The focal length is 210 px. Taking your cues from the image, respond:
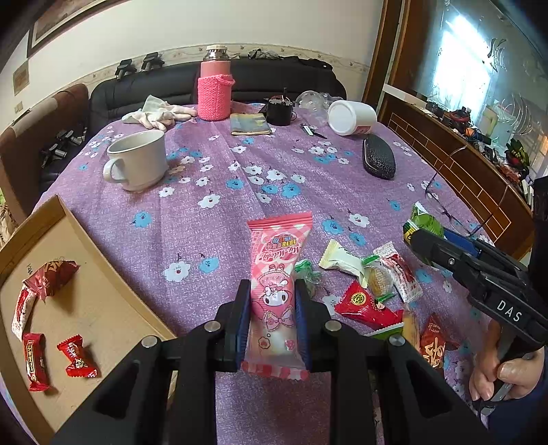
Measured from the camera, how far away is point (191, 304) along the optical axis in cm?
16.4

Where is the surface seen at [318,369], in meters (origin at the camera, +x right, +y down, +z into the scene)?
(0.017, 0.051, 0.063)

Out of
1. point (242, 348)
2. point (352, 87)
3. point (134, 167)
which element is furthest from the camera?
point (352, 87)

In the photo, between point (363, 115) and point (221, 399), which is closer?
point (221, 399)

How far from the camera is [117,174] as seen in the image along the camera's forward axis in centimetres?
20.0

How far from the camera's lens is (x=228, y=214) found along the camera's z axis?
0.760 ft

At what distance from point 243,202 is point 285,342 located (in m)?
0.185

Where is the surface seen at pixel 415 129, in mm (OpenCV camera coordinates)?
(799, -560, 880)

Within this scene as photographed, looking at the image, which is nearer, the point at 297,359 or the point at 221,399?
the point at 297,359

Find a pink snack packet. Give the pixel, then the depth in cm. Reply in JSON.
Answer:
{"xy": [276, 291], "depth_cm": 10.0}

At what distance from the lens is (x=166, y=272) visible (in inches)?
7.09

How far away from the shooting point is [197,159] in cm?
30.9

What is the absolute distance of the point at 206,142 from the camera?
356 millimetres

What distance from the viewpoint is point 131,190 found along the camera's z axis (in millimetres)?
235

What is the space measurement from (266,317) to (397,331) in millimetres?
121

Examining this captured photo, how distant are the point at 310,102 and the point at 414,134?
34.63 inches

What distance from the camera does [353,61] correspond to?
1234 mm

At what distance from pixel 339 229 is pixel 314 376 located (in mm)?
159
